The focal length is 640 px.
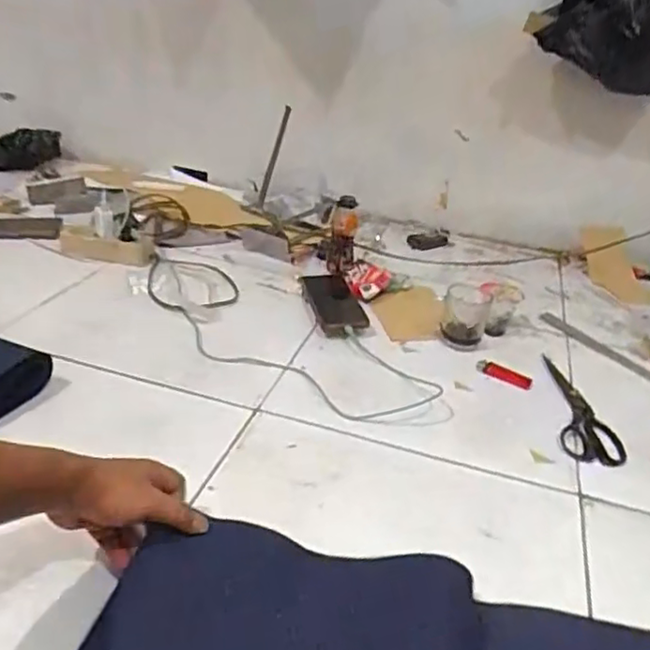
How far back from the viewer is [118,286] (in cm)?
109.0

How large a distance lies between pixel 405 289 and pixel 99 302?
20.27 inches

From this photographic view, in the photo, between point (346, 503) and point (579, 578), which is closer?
point (579, 578)

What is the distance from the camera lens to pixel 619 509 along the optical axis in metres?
0.730

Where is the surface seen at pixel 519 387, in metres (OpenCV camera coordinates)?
(0.281, 0.090, 0.926)

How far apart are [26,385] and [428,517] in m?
0.523

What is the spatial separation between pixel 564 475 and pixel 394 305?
0.425m

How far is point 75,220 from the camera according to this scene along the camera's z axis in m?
1.335

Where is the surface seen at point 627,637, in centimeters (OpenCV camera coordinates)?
(26.3, 27.1, 57.1)

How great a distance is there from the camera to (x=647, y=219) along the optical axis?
55.10 inches

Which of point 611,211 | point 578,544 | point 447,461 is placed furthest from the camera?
point 611,211

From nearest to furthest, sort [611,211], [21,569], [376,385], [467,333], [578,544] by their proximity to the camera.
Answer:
[21,569] → [578,544] → [376,385] → [467,333] → [611,211]

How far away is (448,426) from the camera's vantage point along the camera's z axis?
32.87 inches

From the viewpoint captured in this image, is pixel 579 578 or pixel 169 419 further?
pixel 169 419

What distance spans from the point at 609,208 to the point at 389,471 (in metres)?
0.968

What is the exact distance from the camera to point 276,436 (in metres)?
0.800

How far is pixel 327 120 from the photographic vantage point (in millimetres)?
1462

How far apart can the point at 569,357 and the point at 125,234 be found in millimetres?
804

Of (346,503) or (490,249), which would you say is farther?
(490,249)

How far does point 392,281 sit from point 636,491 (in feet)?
1.771

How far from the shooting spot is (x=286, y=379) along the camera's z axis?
2.972ft

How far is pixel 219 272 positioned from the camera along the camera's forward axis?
1171 mm

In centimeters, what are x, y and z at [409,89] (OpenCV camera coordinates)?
(18.9, -52.9, 139.8)
